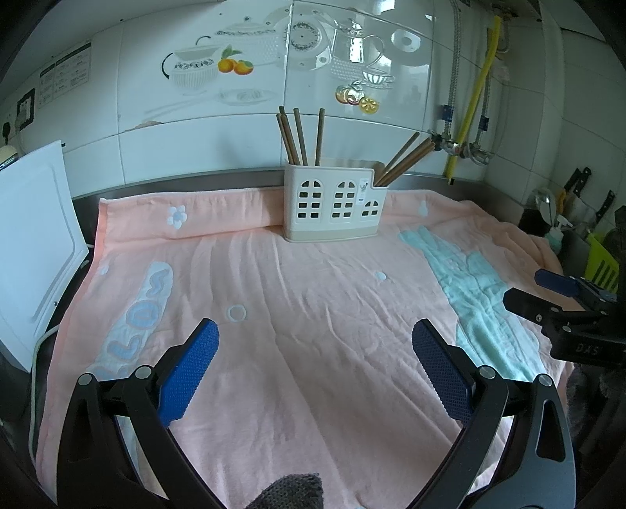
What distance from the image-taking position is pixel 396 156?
40.8cm

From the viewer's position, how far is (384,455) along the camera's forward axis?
0.513ft

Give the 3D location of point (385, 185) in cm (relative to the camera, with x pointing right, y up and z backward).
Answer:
(13.4, 13.0, -43.2)

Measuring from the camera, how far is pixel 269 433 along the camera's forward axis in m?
0.17

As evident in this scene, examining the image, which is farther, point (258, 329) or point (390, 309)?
point (390, 309)

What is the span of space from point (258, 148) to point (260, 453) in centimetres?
46.4

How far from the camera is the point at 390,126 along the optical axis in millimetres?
463

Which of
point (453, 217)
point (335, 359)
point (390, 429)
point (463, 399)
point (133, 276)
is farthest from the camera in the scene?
point (453, 217)

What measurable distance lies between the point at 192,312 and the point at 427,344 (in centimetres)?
28.5

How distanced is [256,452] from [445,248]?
1.644ft

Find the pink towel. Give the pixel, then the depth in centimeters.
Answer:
(313,352), 25.4 centimeters

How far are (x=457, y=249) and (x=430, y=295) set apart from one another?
202 mm

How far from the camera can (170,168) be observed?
0.38 meters

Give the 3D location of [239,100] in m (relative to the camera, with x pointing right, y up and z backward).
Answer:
(-0.136, 0.274, -0.355)

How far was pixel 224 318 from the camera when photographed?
28.0cm

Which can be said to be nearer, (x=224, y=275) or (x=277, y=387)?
(x=277, y=387)

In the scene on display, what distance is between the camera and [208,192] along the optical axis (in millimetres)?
404

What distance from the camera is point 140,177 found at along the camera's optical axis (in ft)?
1.21

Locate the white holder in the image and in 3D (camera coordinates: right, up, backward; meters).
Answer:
[335,205], at (0.035, 0.084, -0.417)
